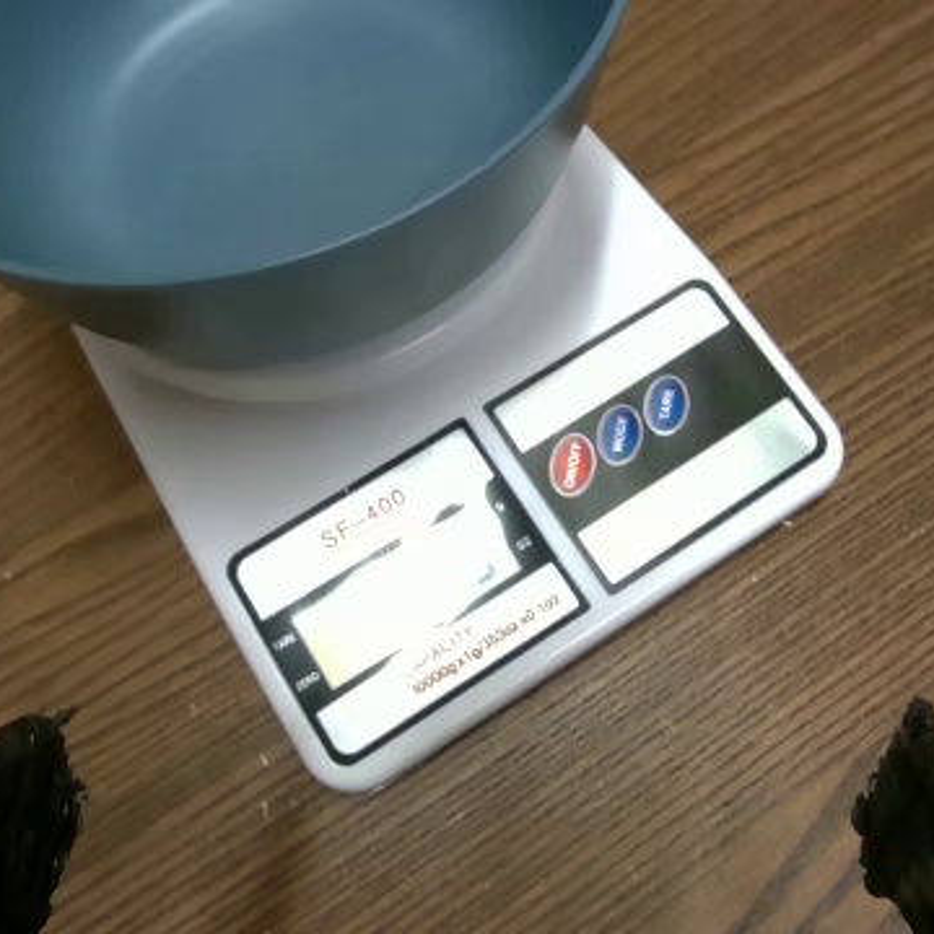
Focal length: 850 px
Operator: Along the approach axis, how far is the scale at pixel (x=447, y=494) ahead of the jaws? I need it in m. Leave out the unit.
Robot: 0.110
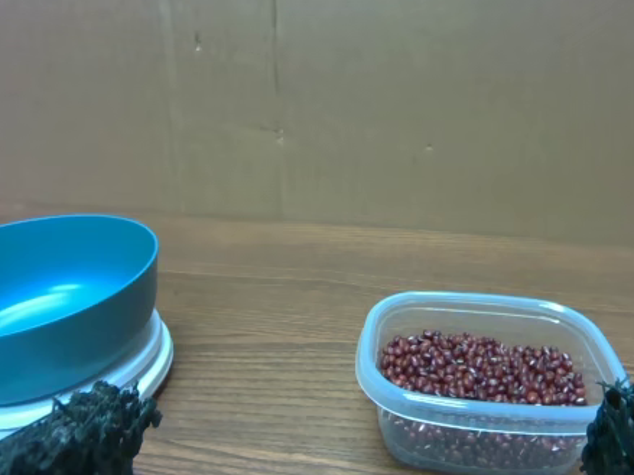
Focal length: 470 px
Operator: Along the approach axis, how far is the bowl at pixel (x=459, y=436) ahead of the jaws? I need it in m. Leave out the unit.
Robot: 0.121
